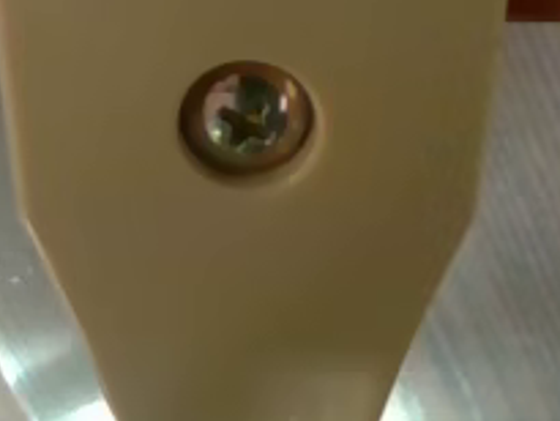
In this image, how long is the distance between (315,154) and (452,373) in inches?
5.36

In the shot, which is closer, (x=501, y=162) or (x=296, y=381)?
(x=296, y=381)

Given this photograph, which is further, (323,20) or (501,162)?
(501,162)

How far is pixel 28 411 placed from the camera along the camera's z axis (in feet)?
0.668

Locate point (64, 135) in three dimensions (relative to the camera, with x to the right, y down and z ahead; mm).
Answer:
(-15, -5, 61)

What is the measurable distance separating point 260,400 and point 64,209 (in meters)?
0.023

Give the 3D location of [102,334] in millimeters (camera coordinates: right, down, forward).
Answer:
(-14, 10, 69)

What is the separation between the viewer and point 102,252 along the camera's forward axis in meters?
0.065

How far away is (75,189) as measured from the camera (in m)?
0.063

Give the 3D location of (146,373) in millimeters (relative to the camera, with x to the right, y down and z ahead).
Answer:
(-11, 13, 71)

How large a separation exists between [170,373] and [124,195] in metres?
0.016

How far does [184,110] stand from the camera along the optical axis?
6.2cm

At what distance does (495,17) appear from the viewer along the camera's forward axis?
0.058 m

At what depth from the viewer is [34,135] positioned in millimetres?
61

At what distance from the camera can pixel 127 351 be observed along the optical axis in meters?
0.070

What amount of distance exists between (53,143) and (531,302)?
137 millimetres

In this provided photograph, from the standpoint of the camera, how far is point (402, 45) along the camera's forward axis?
0.058m

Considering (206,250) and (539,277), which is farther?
(539,277)

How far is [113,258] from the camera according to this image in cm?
6.6
